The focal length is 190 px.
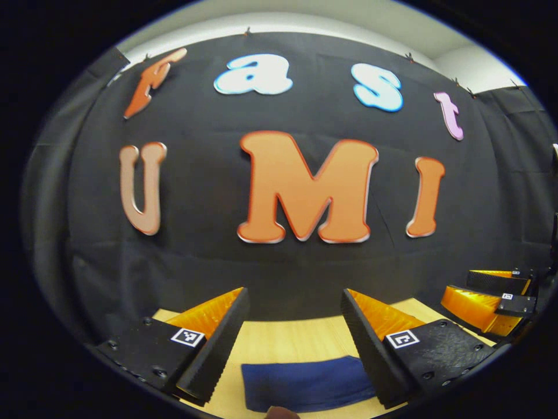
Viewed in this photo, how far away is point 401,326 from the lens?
0.06 m

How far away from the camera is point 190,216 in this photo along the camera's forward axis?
1.467 ft

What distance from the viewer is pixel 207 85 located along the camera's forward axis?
397 millimetres

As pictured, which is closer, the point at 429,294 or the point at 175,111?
the point at 175,111

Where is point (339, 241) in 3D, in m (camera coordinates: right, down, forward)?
(0.159, 0.096, 0.464)

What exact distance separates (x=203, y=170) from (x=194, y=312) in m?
0.40

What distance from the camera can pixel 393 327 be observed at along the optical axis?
65mm

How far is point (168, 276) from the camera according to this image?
50.7 centimetres

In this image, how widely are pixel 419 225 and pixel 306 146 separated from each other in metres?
0.48

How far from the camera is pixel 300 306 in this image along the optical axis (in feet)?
1.75

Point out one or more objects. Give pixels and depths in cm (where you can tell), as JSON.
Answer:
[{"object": "jeans", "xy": [306, 384]}, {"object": "pale wooden counter", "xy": [297, 340], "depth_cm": 47.6}, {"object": "black cloth wall", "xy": [285, 256], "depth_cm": 47.5}]

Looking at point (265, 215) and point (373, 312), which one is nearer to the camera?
point (373, 312)

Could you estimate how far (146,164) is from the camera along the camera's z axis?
41.7 centimetres

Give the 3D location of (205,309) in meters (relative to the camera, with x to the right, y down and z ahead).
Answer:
(-0.050, 0.073, 0.097)

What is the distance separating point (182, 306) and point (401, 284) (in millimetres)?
852

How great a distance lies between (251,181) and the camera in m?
0.43

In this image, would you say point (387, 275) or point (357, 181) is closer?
point (357, 181)

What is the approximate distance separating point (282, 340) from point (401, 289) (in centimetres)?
50.4
